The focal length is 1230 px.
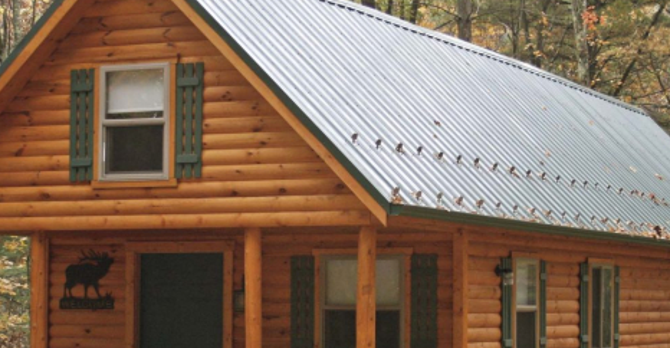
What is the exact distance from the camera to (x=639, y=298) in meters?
16.6

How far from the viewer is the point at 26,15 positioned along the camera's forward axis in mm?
31341

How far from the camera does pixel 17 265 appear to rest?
27253 mm

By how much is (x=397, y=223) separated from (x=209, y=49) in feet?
8.10

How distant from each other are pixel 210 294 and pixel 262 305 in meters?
0.67

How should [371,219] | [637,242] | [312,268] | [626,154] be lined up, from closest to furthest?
[371,219] → [312,268] → [637,242] → [626,154]

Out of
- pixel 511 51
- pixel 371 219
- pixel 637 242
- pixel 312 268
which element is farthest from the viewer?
pixel 511 51

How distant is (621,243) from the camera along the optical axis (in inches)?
619

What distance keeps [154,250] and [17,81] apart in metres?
2.41

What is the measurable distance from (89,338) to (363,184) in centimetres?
469

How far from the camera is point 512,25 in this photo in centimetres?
3371

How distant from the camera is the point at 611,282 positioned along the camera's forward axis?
620 inches

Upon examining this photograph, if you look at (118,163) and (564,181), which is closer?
(118,163)

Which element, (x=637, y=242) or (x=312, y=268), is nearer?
(x=312, y=268)

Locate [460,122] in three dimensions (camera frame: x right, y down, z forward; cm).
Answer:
(143, -58, 1404)

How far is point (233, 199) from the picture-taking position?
1138 cm

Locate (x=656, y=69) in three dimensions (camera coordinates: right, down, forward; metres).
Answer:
(8.53, -2.77, 32.64)

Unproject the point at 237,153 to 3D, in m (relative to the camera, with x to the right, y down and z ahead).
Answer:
(-0.90, -0.19, 11.42)

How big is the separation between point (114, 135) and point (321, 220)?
2437 millimetres

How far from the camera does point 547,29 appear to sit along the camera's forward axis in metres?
33.5

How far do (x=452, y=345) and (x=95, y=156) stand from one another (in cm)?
396

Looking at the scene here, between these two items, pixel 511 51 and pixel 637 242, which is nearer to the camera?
pixel 637 242

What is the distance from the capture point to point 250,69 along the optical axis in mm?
11021
